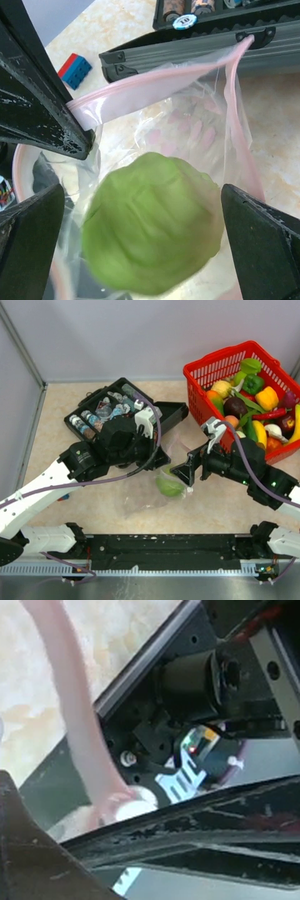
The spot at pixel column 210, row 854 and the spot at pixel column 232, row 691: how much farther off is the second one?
317 mm
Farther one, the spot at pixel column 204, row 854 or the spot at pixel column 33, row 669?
the spot at pixel column 33, row 669
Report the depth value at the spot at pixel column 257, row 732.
500 mm
